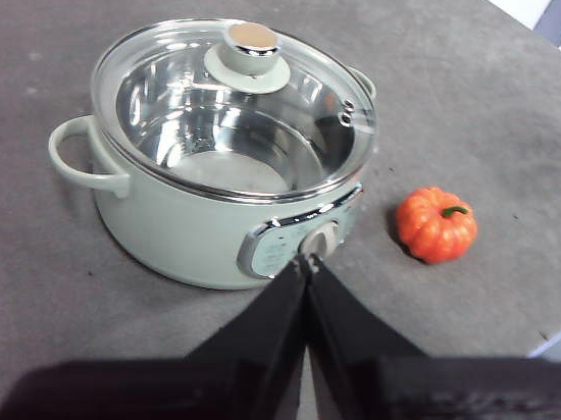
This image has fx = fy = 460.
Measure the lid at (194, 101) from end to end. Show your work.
Real span ~ 23.3 cm
Endpoints: (92, 80), (371, 139)
Span in pixels = sqrt((371 - 92)**2 + (139 - 80)**2) = 285 px
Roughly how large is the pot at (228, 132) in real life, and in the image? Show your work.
Real span ~ 23.6 cm
Endpoints: (91, 87), (353, 218)
Span in pixels = sqrt((353 - 91)**2 + (218 - 87)**2) = 293 px
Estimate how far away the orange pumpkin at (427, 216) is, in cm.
47.2
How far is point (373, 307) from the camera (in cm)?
44.4
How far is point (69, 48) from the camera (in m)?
0.618
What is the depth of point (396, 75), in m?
0.763
